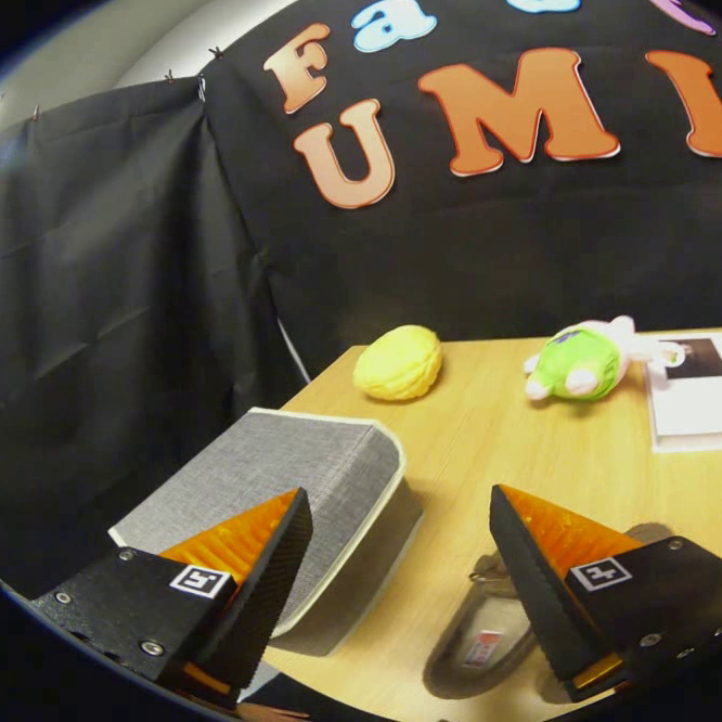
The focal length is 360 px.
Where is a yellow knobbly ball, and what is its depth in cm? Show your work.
Position in the image: (401, 360)
Edges: (357, 363), (441, 363)
Apparent size = 441 - 357 = 84 px
Physical size ≈ 14.8 cm
Depth = focal length × physical size / apparent size = 360 × 14.8 / 84 = 63.4 cm
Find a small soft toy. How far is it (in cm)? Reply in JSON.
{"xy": [575, 371], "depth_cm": 40.7}
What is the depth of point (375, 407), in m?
0.634
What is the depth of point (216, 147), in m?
0.888
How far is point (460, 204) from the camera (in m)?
0.688
